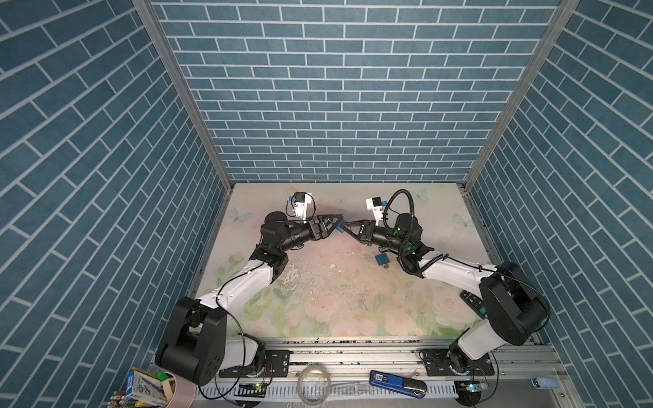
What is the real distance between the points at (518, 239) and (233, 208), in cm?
117.7
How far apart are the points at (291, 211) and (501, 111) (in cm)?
90.2
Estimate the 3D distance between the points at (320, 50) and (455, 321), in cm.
99.7
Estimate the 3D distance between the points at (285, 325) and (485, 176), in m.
1.045
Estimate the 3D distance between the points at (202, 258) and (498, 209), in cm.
124.3
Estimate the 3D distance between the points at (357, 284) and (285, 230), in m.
0.412
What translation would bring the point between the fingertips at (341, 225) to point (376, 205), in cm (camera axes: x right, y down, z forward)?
10.6, -6.1, -1.5
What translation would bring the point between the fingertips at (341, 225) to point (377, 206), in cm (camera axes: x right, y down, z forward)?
10.8, -5.9, -1.5
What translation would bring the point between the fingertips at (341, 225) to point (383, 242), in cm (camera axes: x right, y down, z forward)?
12.1, 4.5, -5.1
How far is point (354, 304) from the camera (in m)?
0.869
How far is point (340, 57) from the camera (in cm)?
82.3
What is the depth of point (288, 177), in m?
1.239
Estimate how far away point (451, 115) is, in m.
0.991
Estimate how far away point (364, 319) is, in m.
0.842
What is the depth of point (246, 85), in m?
0.893
